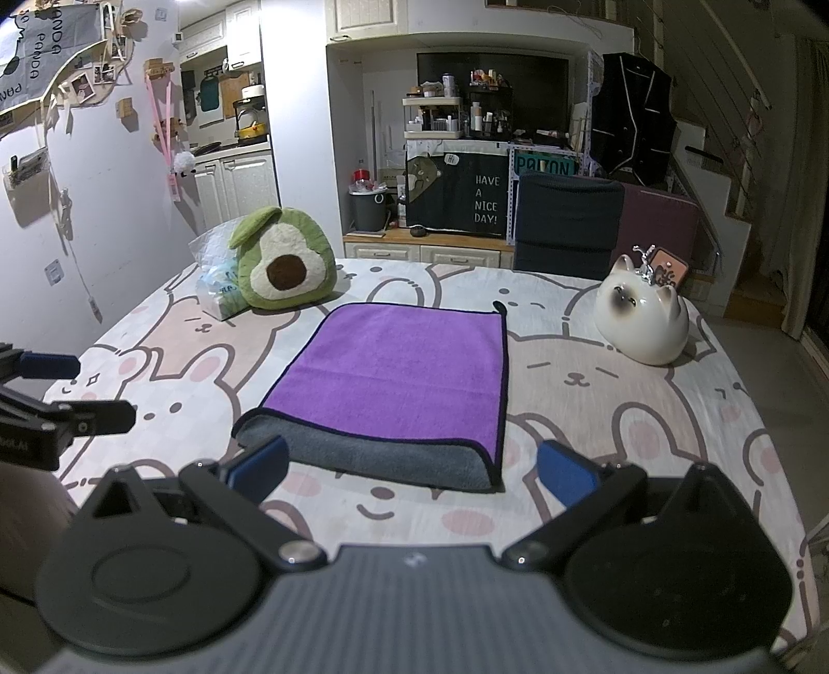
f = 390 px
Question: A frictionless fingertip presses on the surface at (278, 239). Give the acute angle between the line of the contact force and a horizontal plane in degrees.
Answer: around 39°

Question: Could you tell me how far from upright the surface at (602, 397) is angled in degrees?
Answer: around 90°

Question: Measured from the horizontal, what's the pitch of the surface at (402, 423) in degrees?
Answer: around 1°

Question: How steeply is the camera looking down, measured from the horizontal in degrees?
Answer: around 34°

